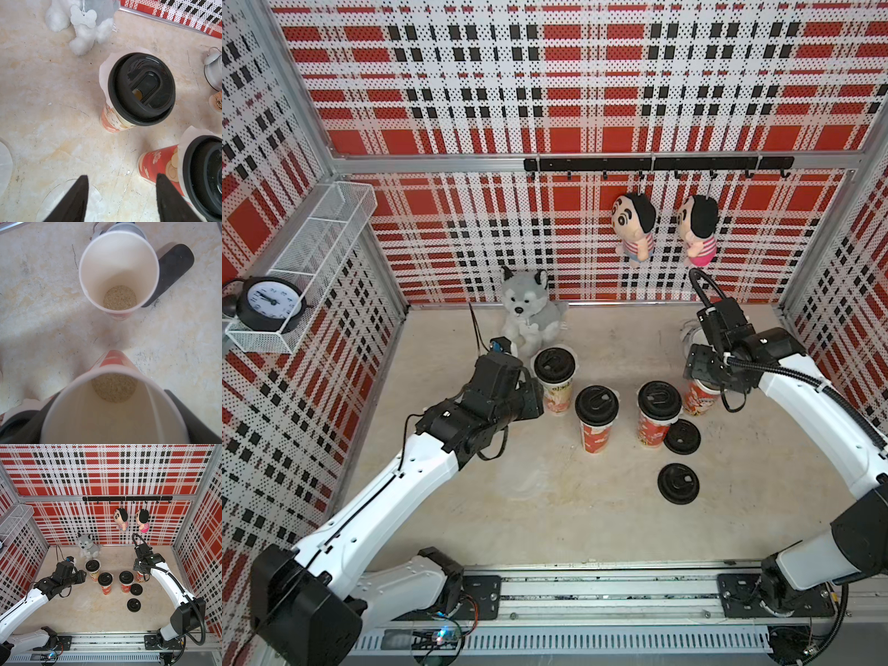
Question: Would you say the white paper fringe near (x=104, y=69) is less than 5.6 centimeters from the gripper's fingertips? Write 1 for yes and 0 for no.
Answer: 0

